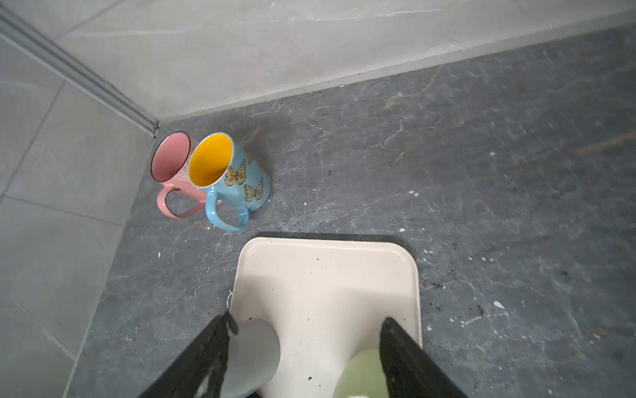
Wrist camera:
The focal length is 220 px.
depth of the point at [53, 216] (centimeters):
48.9
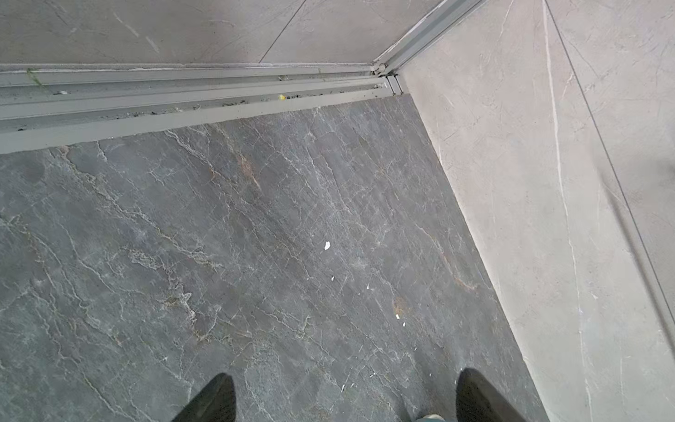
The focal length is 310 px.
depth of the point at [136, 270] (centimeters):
22.4
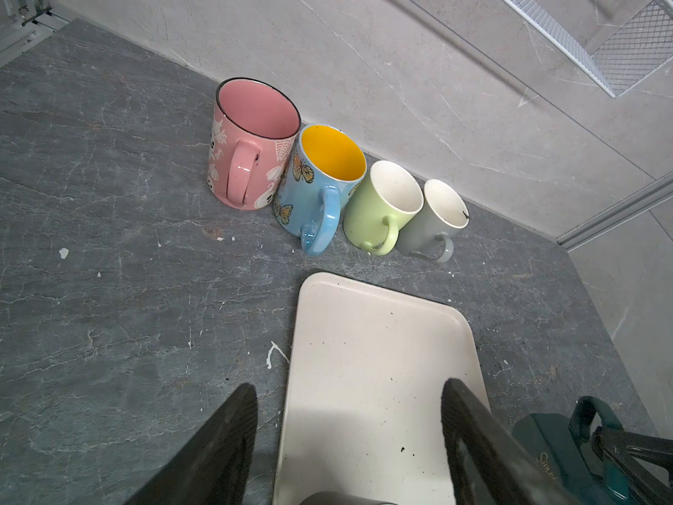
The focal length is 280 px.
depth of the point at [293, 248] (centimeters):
37.1
